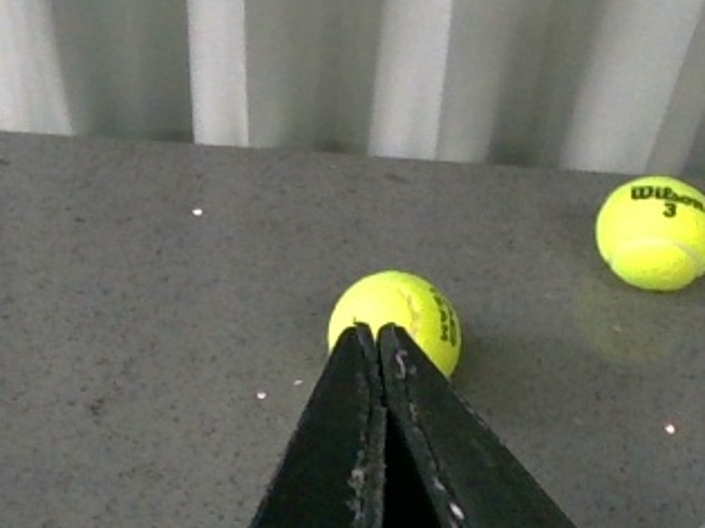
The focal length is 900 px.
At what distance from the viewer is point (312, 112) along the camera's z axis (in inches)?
25.86

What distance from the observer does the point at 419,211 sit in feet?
2.027

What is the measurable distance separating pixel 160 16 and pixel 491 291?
11.56 inches

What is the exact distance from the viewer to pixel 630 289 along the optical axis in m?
0.576

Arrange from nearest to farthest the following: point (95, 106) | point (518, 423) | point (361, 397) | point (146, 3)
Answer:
point (361, 397) → point (518, 423) → point (146, 3) → point (95, 106)

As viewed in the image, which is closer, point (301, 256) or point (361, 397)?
point (361, 397)

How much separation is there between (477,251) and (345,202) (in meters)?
0.097

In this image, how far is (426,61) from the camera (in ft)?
1.993

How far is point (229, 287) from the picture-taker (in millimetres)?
540

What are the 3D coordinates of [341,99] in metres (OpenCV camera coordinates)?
(-0.009, -0.122, 0.653)

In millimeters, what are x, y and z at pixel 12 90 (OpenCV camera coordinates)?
(-249, -127, 628)

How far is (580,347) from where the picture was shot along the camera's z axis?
530mm

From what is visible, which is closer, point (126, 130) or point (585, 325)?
point (585, 325)

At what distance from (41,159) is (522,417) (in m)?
0.376

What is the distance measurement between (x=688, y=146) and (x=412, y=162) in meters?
0.200

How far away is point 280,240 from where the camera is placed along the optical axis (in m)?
0.579

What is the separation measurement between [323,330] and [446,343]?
9.2 cm

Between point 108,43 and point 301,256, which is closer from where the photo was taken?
point 301,256

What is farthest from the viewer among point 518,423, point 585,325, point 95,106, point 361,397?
point 95,106

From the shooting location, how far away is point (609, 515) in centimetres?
44.5

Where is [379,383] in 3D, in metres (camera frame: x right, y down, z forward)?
(0.002, 0.011, 0.089)

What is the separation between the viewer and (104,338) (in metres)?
0.498

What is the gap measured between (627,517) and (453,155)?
11.90 inches
